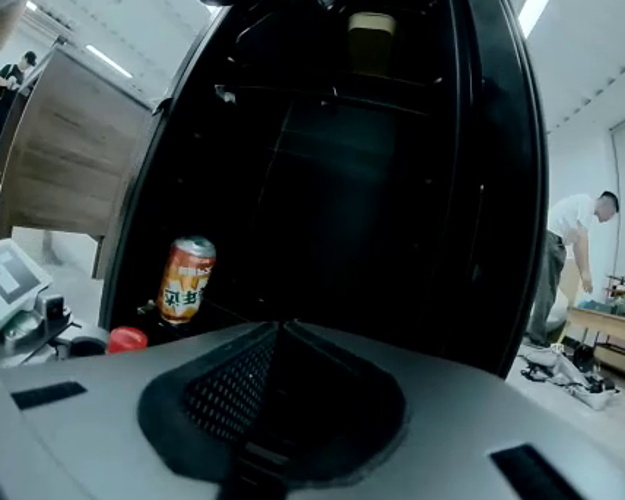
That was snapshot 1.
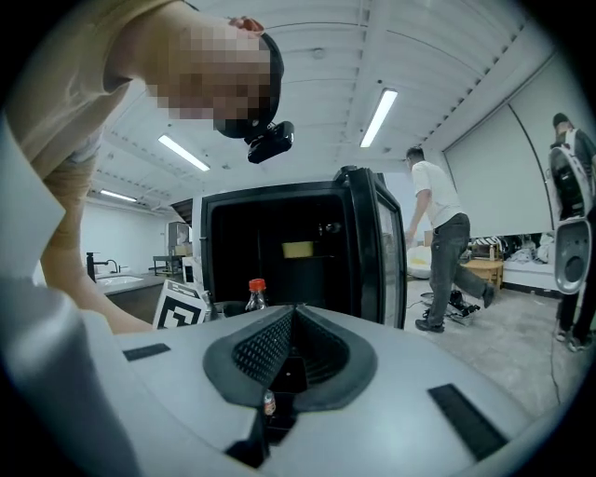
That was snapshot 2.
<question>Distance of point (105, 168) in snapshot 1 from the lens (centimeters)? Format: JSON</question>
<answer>{"estimate_cm": 58.4}</answer>
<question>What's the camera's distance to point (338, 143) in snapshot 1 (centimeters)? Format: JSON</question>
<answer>{"estimate_cm": 46.8}</answer>
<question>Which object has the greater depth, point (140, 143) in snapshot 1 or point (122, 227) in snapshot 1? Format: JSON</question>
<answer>{"estimate": "point (140, 143) in snapshot 1"}</answer>
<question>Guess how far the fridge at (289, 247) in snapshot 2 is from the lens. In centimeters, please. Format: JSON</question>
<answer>{"estimate_cm": 45.8}</answer>
